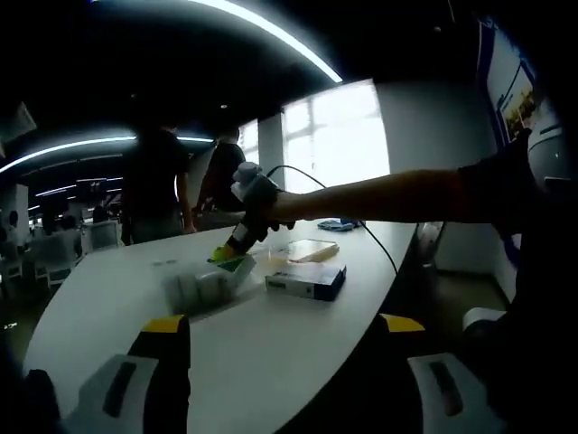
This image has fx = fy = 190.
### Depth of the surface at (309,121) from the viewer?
2812 mm

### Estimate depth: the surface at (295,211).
325 mm

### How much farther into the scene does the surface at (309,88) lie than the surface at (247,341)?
2401 mm

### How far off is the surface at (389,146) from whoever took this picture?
2048 mm

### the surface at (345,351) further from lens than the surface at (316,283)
no

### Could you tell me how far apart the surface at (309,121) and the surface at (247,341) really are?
3261 mm

